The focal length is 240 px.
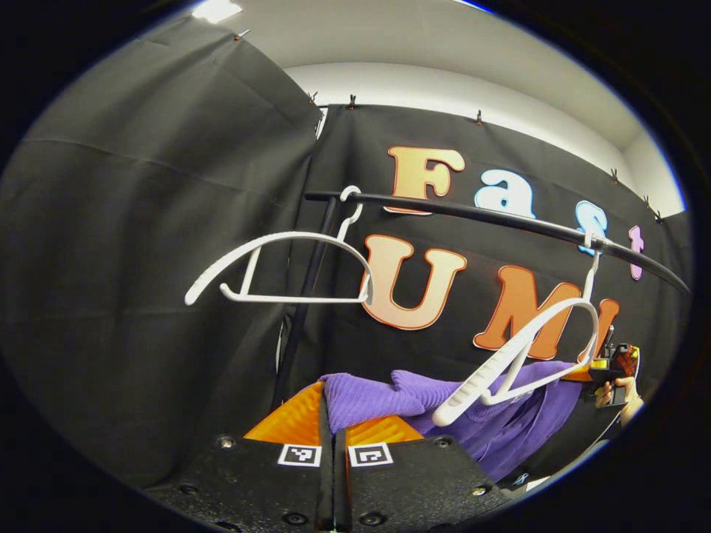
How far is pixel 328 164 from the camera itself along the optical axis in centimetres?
96.3

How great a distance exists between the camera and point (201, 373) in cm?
51.8

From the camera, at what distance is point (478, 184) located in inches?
29.26

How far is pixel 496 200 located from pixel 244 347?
1.05 metres

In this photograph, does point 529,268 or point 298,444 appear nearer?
point 298,444

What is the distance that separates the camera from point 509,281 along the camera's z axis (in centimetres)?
60.8

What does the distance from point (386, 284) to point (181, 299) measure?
0.58 metres

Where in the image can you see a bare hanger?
(276, 267)

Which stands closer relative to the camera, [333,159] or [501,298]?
[501,298]

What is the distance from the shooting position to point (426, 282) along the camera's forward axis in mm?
695

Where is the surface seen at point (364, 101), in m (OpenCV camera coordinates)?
(0.078, -1.058, 1.029)

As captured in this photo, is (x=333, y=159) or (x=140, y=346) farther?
(x=333, y=159)

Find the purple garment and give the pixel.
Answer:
(507,422)

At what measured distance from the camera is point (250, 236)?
693 millimetres

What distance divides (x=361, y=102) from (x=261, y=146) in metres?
0.77

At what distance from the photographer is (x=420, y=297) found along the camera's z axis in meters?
0.69

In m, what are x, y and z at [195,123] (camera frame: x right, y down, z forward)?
(-0.402, -0.432, 0.401)

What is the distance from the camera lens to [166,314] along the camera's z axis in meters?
0.42

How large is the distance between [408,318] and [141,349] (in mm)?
734

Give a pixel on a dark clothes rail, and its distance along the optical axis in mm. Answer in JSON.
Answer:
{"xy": [499, 215], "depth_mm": 235}
